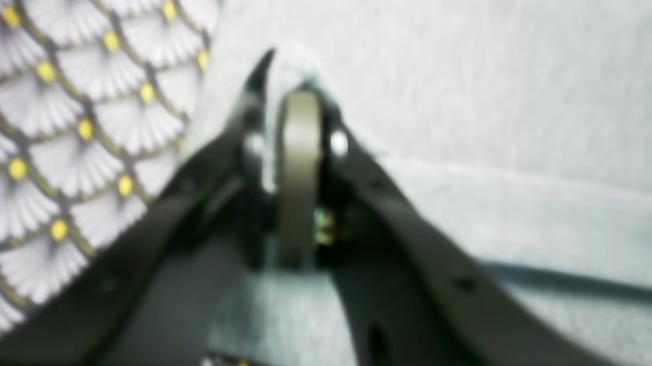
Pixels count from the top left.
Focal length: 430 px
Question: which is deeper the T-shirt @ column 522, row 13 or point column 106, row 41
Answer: Farther: the T-shirt @ column 522, row 13

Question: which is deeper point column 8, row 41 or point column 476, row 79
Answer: Farther: point column 476, row 79

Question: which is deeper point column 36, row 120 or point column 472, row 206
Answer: Farther: point column 472, row 206

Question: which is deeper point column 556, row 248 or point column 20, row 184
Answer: Farther: point column 556, row 248

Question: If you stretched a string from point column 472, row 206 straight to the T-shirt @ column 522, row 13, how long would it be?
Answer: Just about 10.3 cm.

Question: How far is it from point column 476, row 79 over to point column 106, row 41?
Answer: They're about 16.4 cm apart.

